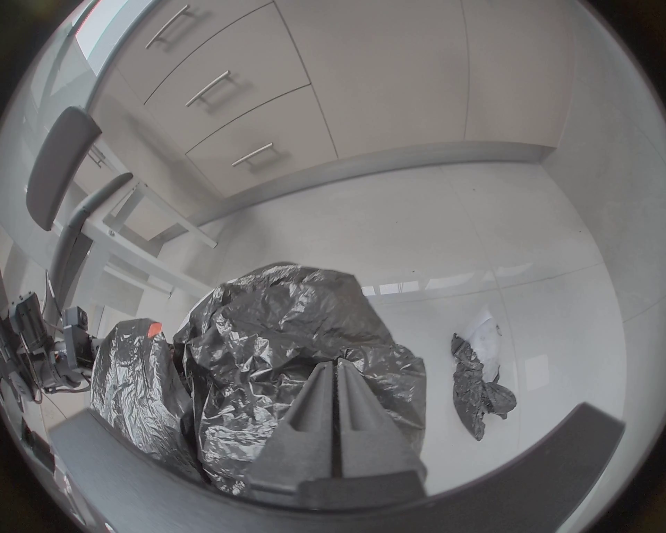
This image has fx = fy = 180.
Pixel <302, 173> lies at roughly 23 inches from the camera.
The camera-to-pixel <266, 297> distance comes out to 5 inches.
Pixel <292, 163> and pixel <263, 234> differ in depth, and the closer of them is pixel <292, 163>.
